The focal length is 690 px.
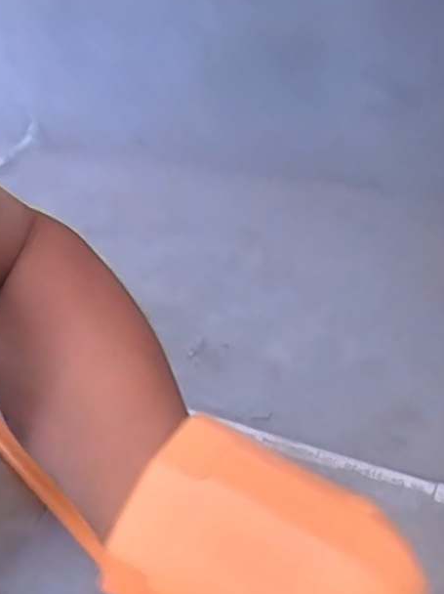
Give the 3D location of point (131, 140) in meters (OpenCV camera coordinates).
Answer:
(-0.191, -0.325, 1.490)

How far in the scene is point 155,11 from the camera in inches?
56.24

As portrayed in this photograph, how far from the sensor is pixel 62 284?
1.165ft

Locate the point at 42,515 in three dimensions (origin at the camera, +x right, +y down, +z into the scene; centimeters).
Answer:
(-18.4, 22.4, 68.7)

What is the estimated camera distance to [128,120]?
1.50 meters

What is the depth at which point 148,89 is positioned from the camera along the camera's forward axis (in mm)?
1479

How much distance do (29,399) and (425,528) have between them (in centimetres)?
43.2

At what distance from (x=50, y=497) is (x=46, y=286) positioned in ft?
1.36

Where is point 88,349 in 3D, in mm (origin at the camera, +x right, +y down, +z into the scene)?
(-66, 26, 338)

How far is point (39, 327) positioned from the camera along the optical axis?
34.7 centimetres

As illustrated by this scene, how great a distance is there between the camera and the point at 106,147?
5.008ft

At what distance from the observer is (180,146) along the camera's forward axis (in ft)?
4.73

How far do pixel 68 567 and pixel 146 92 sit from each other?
1.09m

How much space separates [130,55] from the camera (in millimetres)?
1479

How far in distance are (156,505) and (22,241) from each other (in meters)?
0.28

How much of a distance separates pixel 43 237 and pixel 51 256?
1.5 centimetres

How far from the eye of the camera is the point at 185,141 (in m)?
1.44
